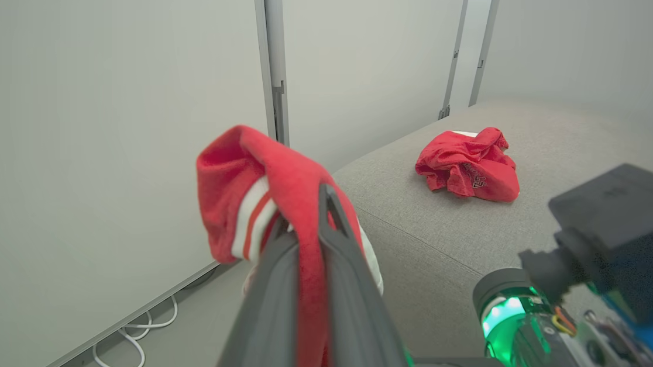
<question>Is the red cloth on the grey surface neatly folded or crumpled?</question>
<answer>It is crumpled.</answer>
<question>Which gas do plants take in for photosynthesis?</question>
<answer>Carbon dioxide</answer>
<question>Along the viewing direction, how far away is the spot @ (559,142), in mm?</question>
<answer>Around 678 mm.</answer>
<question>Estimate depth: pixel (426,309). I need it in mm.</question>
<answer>Around 441 mm.</answer>
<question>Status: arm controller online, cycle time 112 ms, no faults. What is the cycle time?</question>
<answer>The cycle time is 112 ms.</answer>
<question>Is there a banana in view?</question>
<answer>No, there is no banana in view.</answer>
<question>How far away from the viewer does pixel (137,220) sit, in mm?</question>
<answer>Around 565 mm.</answer>
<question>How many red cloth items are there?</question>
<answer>There are two red cloth items.</answer>
